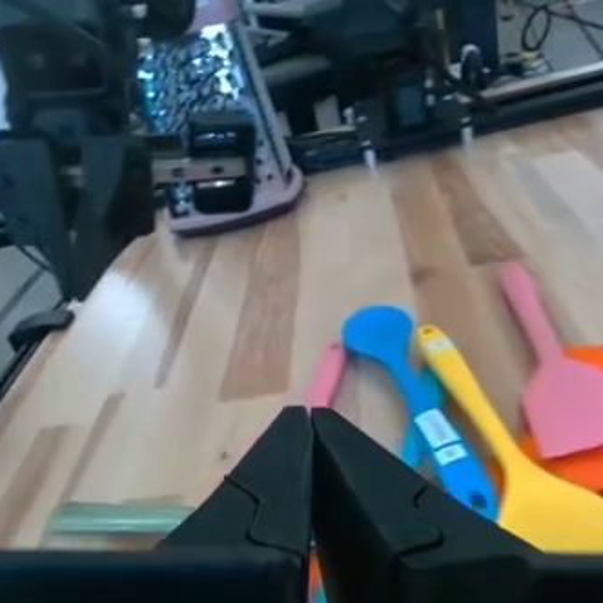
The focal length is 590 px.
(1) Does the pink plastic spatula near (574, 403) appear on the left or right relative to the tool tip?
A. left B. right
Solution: B.
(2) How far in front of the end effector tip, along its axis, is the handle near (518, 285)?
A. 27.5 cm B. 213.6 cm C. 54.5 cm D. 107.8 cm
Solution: A.
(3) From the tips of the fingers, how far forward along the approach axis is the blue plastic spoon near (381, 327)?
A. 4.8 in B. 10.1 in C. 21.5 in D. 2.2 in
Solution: B.
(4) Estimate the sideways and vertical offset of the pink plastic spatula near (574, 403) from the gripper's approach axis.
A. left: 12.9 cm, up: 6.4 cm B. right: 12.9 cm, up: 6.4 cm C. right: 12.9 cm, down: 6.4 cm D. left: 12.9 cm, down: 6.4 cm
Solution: C.
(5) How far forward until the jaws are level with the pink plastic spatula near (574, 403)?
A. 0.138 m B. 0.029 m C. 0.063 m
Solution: A.
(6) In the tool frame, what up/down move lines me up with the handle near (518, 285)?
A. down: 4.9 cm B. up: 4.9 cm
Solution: A.
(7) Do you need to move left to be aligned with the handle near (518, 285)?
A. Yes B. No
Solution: B.
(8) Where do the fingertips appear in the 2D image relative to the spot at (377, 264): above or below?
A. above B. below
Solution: B.
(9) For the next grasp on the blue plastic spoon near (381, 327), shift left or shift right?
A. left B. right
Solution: B.
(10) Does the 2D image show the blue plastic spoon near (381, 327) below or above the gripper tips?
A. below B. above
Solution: B.
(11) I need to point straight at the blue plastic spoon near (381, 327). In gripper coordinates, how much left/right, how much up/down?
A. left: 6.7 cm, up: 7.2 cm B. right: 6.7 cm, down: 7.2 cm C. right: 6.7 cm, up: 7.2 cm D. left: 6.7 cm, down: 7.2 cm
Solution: B.
